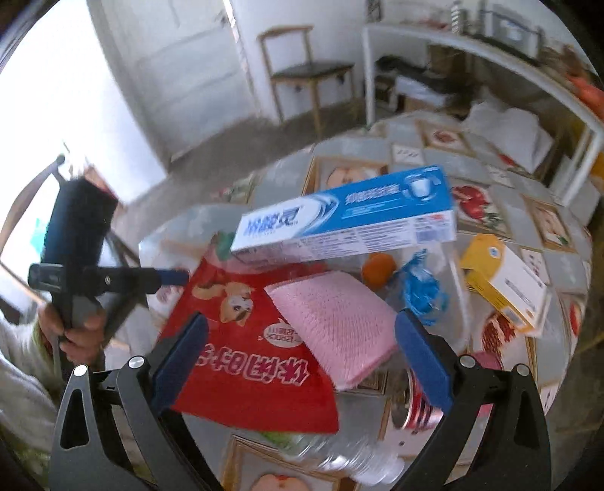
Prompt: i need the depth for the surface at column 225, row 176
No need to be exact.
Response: approx. 120 cm

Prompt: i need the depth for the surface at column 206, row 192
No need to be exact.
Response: approx. 115 cm

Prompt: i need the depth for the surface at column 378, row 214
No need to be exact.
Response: approx. 16 cm

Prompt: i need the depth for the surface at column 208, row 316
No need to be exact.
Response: approx. 18 cm

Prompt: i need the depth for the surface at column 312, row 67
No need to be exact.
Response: approx. 109 cm

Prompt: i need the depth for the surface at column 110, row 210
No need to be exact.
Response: approx. 19 cm

